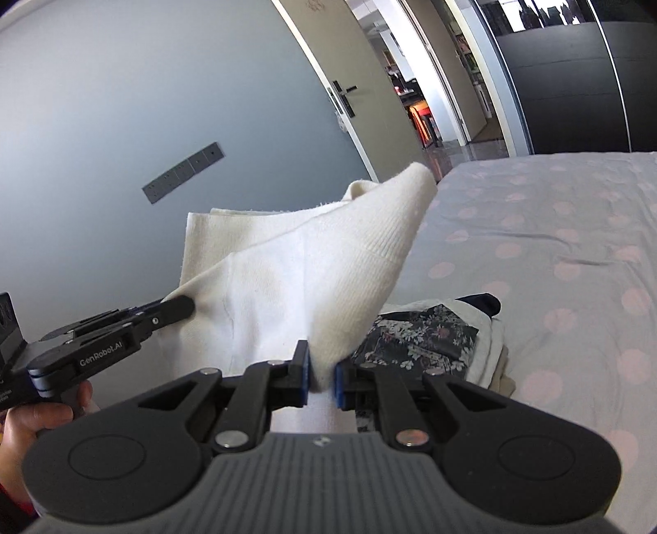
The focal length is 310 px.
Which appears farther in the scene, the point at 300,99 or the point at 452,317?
the point at 300,99

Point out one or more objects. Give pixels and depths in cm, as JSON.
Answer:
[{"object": "bed", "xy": [554, 246], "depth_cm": 59.9}]

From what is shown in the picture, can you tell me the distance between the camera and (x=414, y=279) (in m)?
0.78

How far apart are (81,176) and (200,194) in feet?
1.95

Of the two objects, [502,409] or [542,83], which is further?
[542,83]

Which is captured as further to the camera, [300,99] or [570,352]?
[300,99]

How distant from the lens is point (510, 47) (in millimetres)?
1298

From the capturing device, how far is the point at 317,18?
4.791 feet

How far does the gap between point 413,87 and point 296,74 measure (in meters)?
2.67

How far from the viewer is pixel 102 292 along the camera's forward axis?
1.08m

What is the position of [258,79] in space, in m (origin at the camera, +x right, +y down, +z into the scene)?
(-0.363, -1.063, 1.392)

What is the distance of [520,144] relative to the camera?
1.71 meters

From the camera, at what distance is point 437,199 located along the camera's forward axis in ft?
3.63

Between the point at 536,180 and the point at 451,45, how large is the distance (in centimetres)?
333.9

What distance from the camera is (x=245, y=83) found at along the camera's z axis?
53.36 inches

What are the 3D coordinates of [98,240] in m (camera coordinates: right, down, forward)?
(-0.978, -0.151, 1.052)

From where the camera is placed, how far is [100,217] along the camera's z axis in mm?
1046

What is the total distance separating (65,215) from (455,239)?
1.50m
